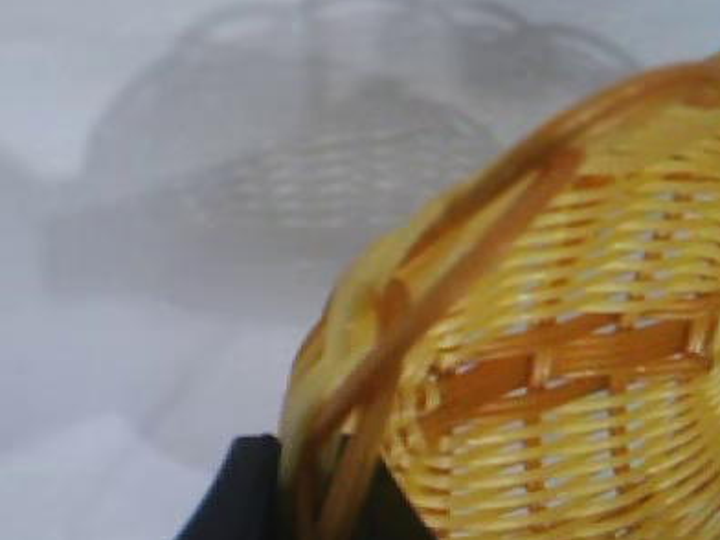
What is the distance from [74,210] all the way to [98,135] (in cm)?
1.9

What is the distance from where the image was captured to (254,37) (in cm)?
23.5

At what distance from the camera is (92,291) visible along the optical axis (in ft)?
0.753

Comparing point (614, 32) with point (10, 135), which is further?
point (614, 32)

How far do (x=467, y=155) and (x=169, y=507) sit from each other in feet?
0.404

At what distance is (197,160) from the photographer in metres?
0.234

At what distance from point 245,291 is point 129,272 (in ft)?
0.098

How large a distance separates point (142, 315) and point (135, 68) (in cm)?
6.0

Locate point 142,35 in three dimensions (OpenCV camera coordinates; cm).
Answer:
(-5.2, -5.6, 22.5)

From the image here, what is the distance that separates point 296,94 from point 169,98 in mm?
32

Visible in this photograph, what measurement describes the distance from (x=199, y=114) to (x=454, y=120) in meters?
0.069

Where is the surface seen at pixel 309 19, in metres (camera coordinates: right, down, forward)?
(-0.013, -0.063, 0.239)

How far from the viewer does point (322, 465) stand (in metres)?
0.108

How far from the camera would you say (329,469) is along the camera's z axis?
10.8 centimetres

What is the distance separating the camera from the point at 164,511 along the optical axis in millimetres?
244

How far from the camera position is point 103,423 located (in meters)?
0.235

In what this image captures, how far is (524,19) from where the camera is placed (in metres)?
0.260

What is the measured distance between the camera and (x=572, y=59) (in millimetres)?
268

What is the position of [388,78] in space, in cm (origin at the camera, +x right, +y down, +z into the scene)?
(0.7, -5.0, 24.9)
